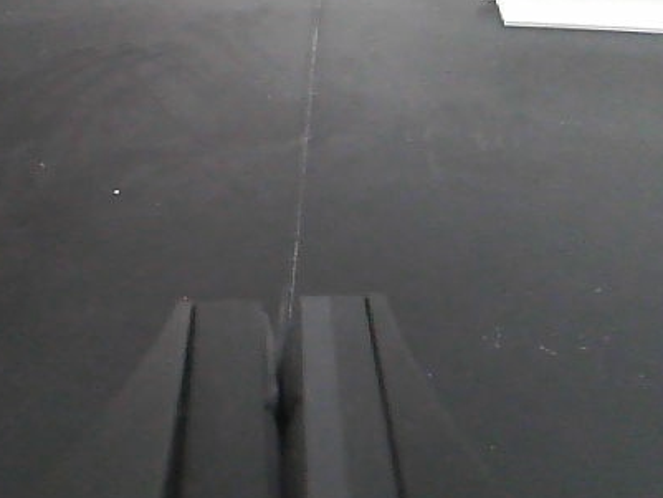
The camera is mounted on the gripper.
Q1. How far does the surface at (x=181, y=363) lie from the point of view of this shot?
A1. 3.8 in.

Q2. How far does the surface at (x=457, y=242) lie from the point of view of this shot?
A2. 15.3 in.

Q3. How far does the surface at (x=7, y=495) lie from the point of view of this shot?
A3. 10.4 in.

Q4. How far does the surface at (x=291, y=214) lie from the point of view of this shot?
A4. 15.6 in.

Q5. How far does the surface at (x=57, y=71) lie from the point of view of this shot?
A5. 19.6 in.

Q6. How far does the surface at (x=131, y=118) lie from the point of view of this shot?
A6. 18.0 in.

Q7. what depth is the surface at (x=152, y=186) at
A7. 16.0 in.

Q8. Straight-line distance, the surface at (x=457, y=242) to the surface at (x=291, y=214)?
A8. 3.1 in.

